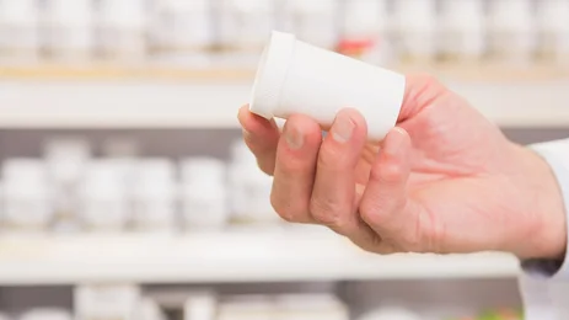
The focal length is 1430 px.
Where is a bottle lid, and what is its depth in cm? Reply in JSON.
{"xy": [272, 74], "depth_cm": 74.9}
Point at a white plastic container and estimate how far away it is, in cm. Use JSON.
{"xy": [325, 86], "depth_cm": 76.2}
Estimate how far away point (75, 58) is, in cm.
139.1
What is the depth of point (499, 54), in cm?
146.6
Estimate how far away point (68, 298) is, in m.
1.610
